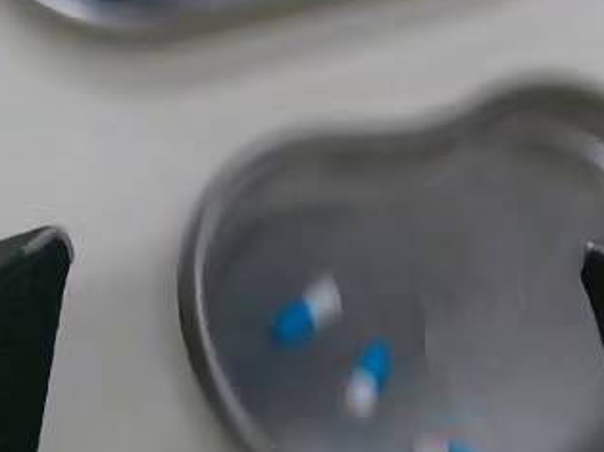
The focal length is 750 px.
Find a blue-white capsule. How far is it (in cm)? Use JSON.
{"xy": [320, 306], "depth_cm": 21.2}
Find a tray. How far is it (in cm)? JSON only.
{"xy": [453, 229], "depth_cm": 23.4}
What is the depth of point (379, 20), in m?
0.259
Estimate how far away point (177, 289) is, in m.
0.202
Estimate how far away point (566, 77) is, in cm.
27.2
